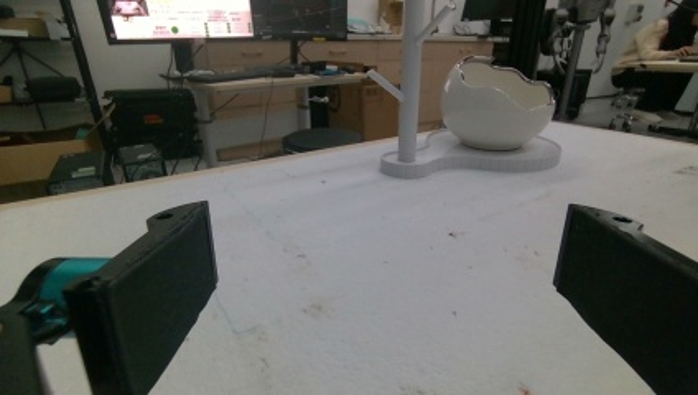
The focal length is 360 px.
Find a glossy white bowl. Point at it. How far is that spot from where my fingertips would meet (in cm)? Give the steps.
Where the fingertips would meet: at (379, 221), depth ≈ 11.4 cm
Glossy white bowl: at (497, 104), depth ≈ 39.7 cm
Ahead = object depth - fingertip depth = 39.7 - 11.4 = 28.3 cm
Right of the fingertips ≈ 15.6 cm
Down from the fingertips ≈ -11.1 cm
Distance = √(ahead² + right² + down²) = √(28.3² + 15.6² + (-11.1)²) = 34.2 cm
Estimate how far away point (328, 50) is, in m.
2.42
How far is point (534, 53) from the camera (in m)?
2.71
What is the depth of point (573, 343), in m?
0.17
